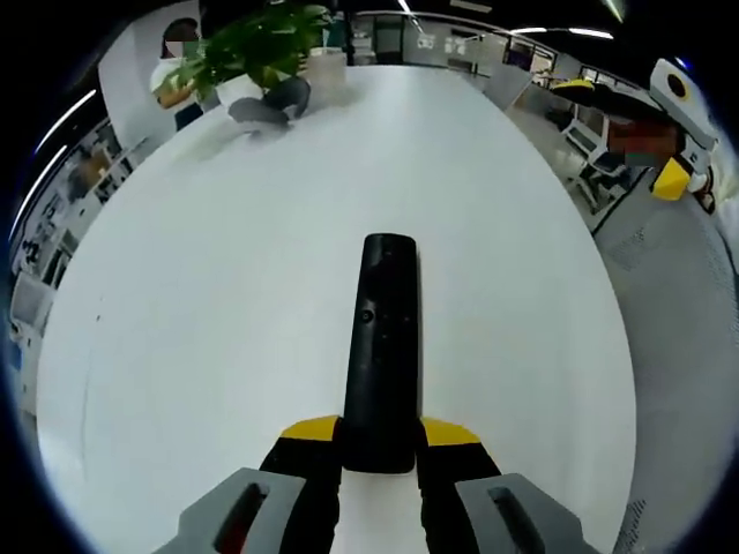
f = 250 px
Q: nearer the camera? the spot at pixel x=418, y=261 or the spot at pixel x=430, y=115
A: the spot at pixel x=418, y=261
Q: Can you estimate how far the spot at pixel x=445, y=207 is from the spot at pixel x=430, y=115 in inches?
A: approx. 11.1 inches
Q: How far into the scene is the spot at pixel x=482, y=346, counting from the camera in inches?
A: approx. 5.7 inches
